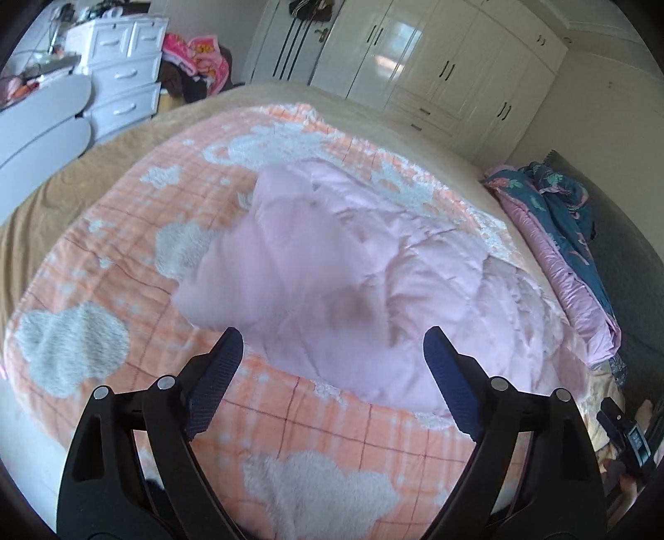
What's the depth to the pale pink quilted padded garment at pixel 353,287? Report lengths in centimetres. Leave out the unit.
16.2
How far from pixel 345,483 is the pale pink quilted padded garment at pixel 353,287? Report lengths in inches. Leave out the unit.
6.8
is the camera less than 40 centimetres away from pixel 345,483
yes
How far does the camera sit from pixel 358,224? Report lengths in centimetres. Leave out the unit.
21.5
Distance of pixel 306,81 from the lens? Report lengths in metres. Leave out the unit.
2.512
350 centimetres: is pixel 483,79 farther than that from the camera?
no
